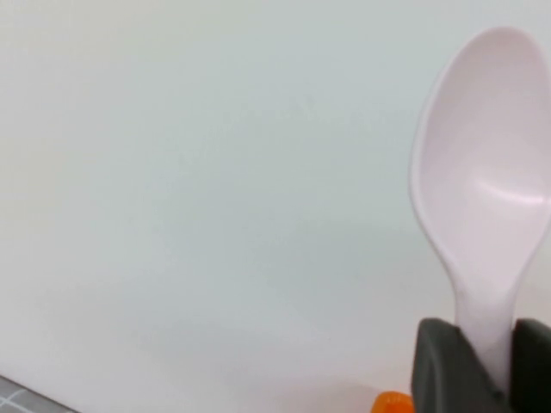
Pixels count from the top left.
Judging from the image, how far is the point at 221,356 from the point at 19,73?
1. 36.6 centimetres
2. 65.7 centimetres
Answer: 1. 36.6 centimetres
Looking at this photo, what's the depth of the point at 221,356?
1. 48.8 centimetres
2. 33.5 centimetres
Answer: 1. 48.8 centimetres
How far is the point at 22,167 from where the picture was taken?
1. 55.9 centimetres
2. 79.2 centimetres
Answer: 1. 55.9 centimetres
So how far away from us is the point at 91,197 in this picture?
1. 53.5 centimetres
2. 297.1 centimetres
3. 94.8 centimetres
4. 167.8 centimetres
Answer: 1. 53.5 centimetres
